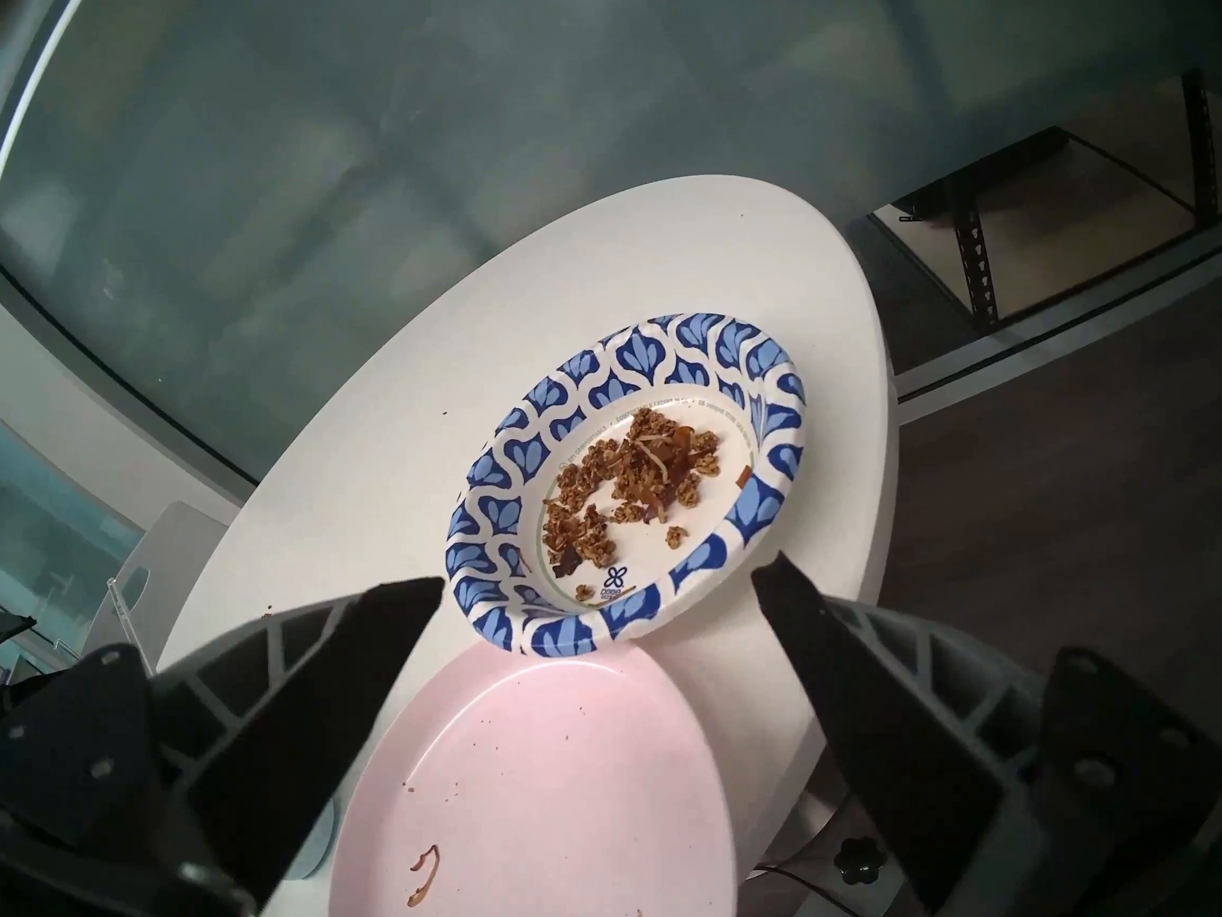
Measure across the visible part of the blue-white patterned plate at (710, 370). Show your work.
Actual span ≈ 16.7 cm
Edges: (461, 608), (791, 361)
Apparent span = √((791 - 461)² + (608 - 361)²) = 412 px
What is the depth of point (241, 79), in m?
0.68
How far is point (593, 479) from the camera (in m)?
0.28
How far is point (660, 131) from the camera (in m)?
0.74
